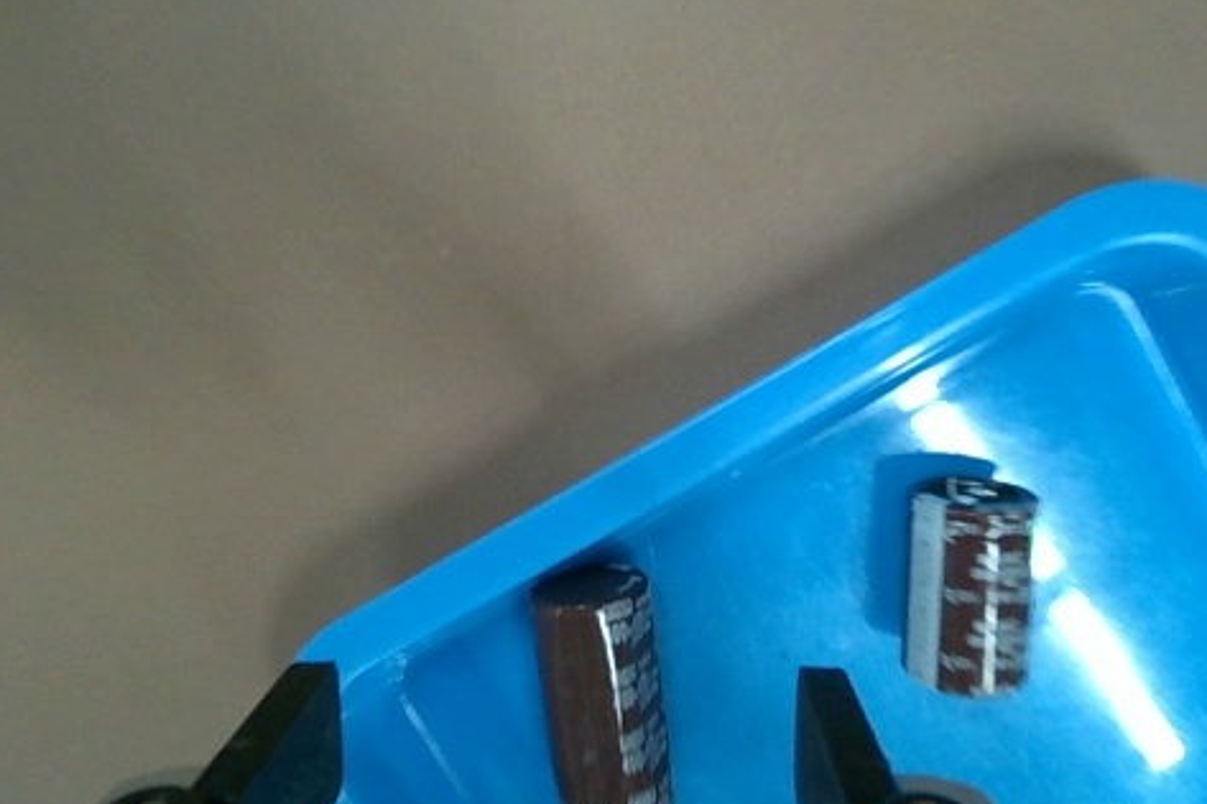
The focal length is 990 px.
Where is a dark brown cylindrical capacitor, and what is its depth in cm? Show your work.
Position in the image: (595, 613)
Opposite edges: (547, 710), (661, 696)
Size in the image = sqrt((661 - 547)^2 + (710 - 696)^2) = 115 px
Actual size: about 2.8 cm
Depth = focal length * actual size / size in the image = 990 * 2.8 / 115 = 24.1 cm
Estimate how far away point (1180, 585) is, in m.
0.252
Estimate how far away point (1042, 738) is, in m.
0.259
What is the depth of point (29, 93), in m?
0.246
